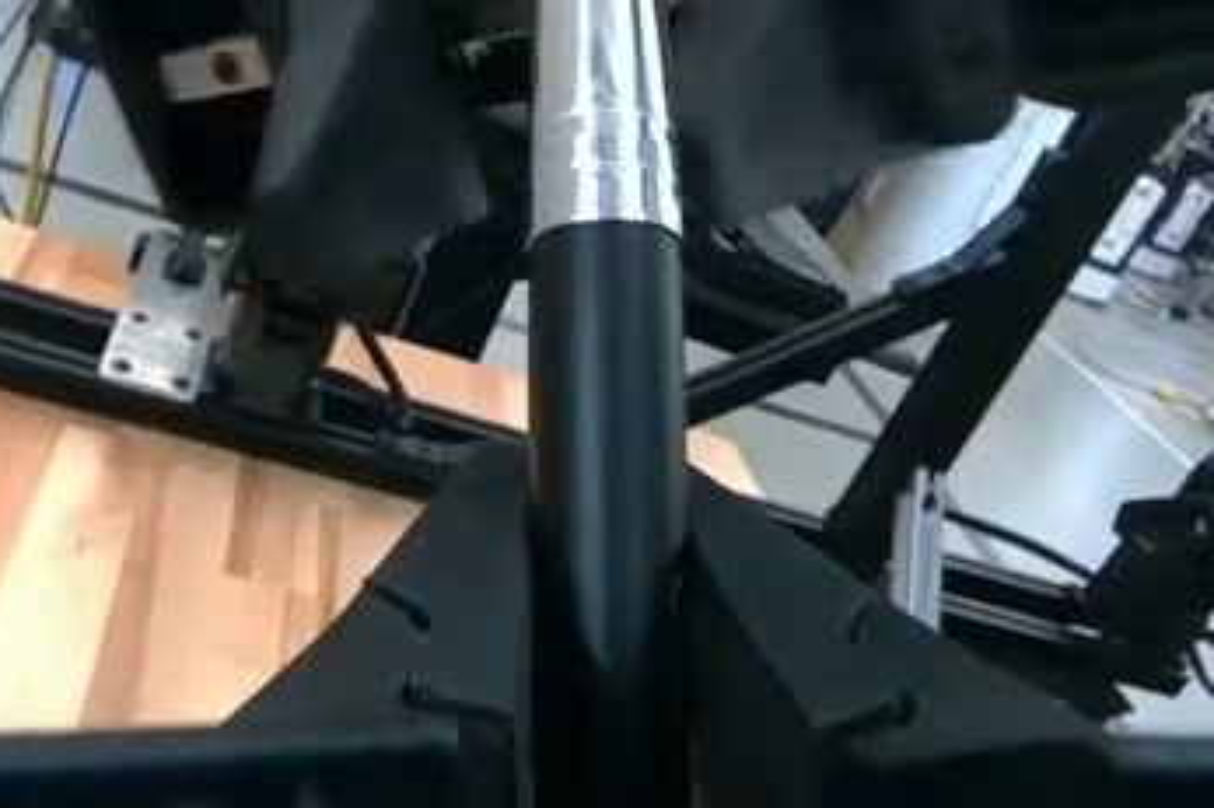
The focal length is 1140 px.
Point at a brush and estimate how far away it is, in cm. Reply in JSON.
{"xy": [607, 676], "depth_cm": 8.1}
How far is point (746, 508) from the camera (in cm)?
9.2
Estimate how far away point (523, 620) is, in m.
0.07
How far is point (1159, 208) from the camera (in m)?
4.72
